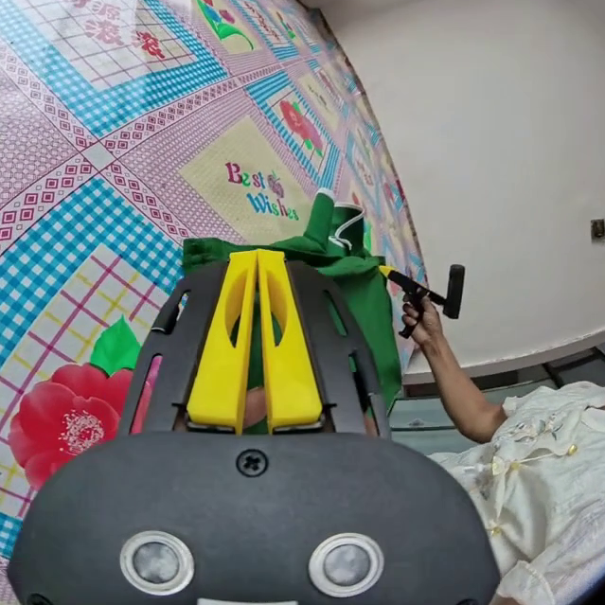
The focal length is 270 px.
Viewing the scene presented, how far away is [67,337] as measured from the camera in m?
0.144

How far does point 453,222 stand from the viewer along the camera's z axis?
4.942ft

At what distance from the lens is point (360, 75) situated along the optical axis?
1.449 m

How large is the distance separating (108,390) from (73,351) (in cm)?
4.1

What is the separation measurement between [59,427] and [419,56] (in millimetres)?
2286

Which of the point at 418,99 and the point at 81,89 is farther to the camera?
the point at 418,99

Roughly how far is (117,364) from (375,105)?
2032 millimetres

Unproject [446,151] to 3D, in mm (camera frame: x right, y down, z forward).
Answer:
(956, -899, 1396)

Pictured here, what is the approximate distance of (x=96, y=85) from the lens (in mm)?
159

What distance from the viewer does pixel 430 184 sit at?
150.7 centimetres

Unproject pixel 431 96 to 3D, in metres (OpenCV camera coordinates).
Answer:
(0.916, -1.289, 1.310)

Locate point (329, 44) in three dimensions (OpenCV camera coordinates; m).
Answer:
(0.274, -1.741, 1.282)

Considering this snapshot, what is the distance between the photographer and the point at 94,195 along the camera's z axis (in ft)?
0.553

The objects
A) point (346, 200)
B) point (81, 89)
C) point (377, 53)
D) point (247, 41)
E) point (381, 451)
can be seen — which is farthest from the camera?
point (377, 53)

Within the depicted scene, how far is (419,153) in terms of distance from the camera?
1.476 metres

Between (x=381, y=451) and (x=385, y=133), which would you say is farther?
(x=385, y=133)

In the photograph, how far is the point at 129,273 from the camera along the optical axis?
0.194m

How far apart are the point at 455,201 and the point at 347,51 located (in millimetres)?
1357

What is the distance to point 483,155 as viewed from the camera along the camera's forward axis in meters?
1.296

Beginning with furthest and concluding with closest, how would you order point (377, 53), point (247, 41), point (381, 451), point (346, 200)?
point (377, 53), point (346, 200), point (247, 41), point (381, 451)

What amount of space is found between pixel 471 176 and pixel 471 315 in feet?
2.775

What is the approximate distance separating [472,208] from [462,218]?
9.1cm

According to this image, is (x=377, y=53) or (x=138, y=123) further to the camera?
(x=377, y=53)
